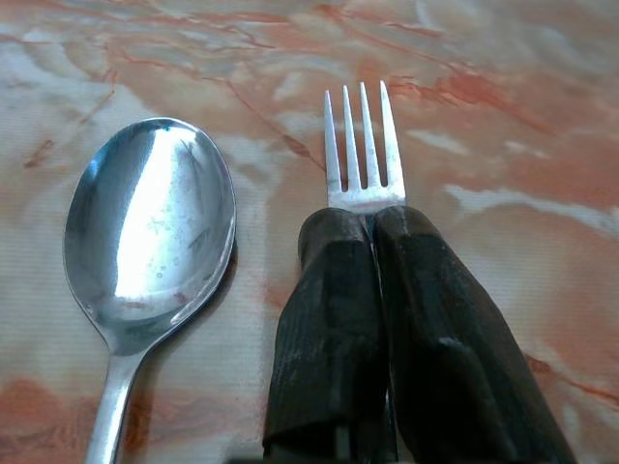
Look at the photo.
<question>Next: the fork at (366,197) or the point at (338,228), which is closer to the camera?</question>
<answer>The point at (338,228).</answer>
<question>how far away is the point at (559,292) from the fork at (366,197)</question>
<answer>0.059 metres.</answer>
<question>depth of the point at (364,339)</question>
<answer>0.060 metres.</answer>
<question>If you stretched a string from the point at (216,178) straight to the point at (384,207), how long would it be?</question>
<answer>0.054 metres.</answer>
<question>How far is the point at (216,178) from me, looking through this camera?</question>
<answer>0.115 metres.</answer>
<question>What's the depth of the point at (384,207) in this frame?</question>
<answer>0.124 metres.</answer>
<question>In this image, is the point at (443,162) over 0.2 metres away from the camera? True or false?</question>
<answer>False.</answer>
